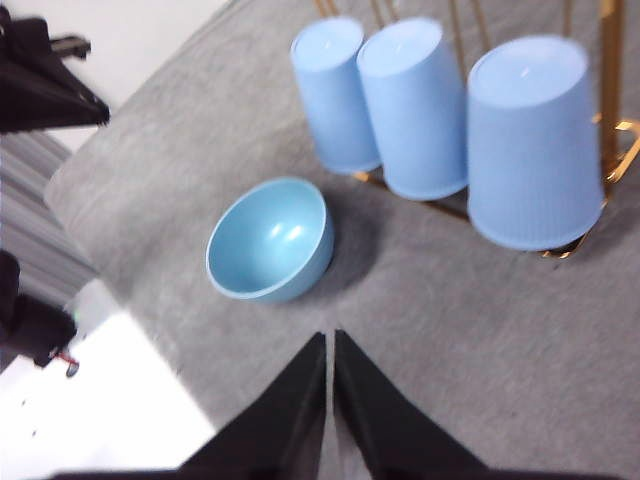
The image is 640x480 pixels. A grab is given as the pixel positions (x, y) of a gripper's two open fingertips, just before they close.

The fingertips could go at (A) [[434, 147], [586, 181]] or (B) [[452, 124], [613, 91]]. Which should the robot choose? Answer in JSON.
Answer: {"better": "B", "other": "slips"}

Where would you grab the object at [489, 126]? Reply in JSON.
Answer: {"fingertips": [[457, 113], [611, 136]]}

